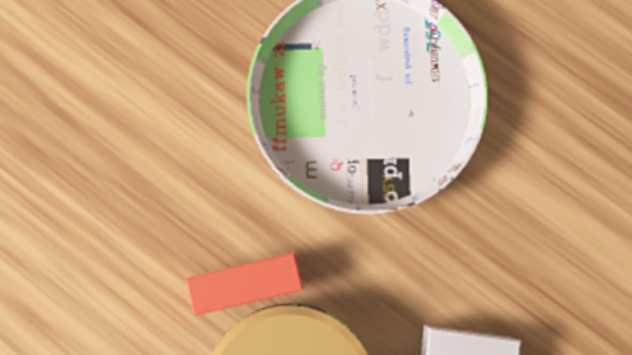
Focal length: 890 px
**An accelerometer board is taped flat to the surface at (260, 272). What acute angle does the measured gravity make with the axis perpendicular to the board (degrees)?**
0

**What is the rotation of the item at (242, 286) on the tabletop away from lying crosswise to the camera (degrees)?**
14

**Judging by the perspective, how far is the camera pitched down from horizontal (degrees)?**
85

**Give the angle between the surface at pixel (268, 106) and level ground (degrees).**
0

